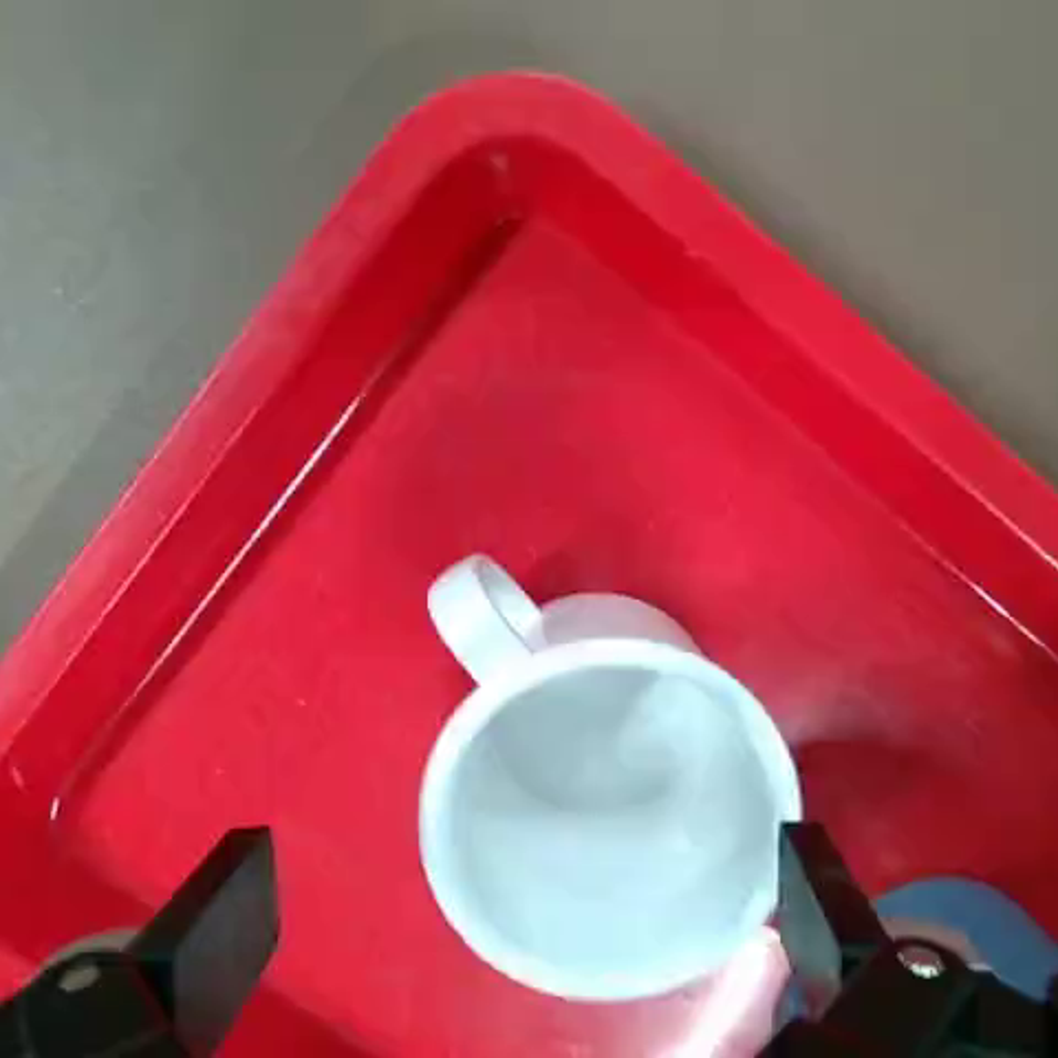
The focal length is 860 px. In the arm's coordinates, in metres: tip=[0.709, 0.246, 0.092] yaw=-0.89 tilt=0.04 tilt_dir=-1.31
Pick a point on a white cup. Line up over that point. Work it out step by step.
White cup: pixel (609, 787)
Where the gripper would land: (538, 710)
Error right in the picture ≈ 0.018 m
Error up in the picture ≈ -0.019 m
Picture right, in the arm's axes = (cos(yaw), sin(yaw)) = (cos(-0.89), sin(-0.89)) = (0.629, -0.777)
Picture up, in the arm's axes = (-sin(yaw), cos(yaw)) = (0.777, 0.629)
Move = error right · picture right + error up · picture up = 0.018 · (0.629, -0.777) + (-0.019) · (0.777, 0.629) = (-0.003, -0.026) m
New position = tip + move = (0.709, 0.246) + (-0.003, -0.026) = (0.706, 0.220) m
Length of the move = √((-0.003)² + (-0.026)²) = 0.026 m
Lined up already (within 0.02 m)? 0.026 ≥ 0.02, so no
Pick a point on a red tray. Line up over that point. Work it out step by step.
Red tray: pixel (530, 353)
Where the gripper would land: (538, 710)
Error right in the picture ≈ -0.002 m
Error up in the picture ≈ 0.092 m
Picture right, in the arm's axes = (cos(yaw), sin(yaw)) = (cos(-0.89), sin(-0.89)) = (0.629, -0.777)
Picture up, in the arm's axes = (-sin(yaw), cos(yaw)) = (0.777, 0.629)
Move = error right · picture right + error up · picture up = -0.002 · (0.629, -0.777) + 0.092 · (0.777, 0.629) = (0.070, 0.059) m
New position = tip + move = (0.709, 0.246) + (0.070, 0.059) = (0.779, 0.305) m
Length of the move = √(0.070² + 0.059²) = 0.092 m
Lined up already (within 0.02 m)? 0.092 ≥ 0.02, so no
